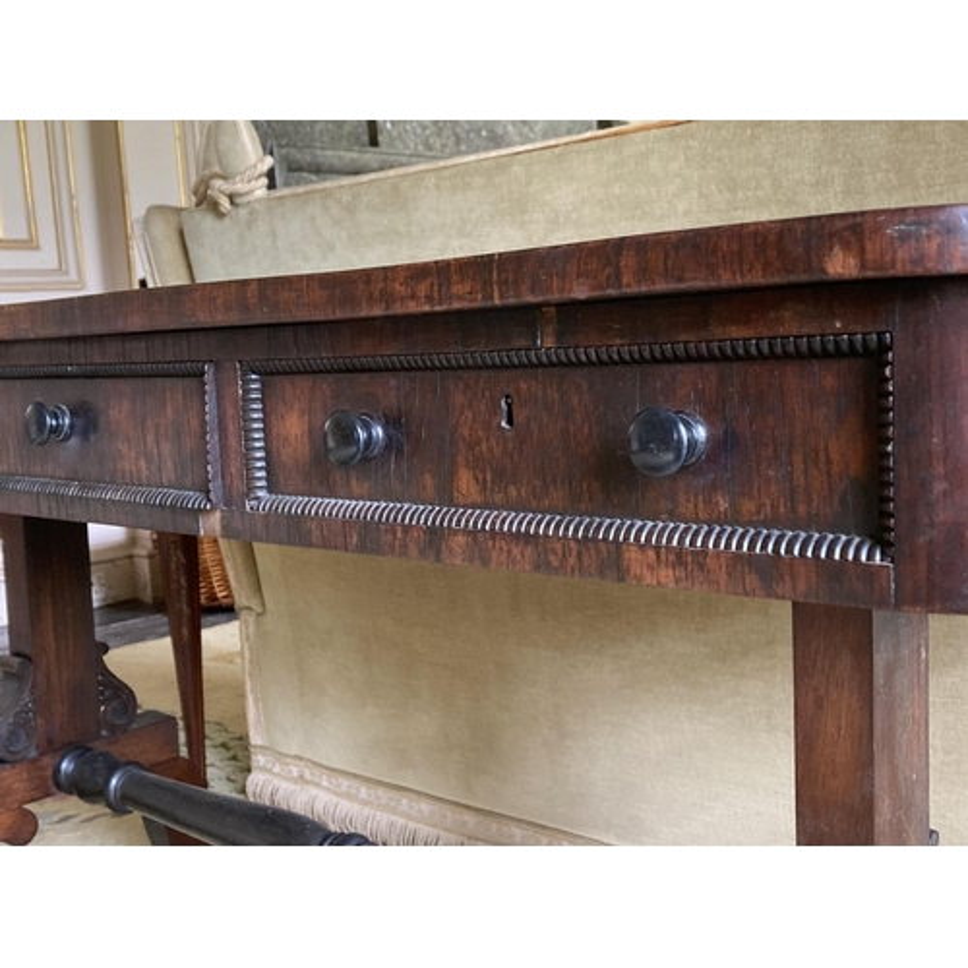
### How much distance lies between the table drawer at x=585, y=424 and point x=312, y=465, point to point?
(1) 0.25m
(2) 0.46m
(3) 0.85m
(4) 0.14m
(1)

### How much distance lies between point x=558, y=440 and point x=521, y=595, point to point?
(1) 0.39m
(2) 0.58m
(2)

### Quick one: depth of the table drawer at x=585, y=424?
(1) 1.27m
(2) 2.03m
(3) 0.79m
(1)

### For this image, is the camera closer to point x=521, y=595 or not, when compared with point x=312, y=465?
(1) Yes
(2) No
(2)

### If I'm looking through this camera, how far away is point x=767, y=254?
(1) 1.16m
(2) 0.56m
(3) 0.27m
(1)

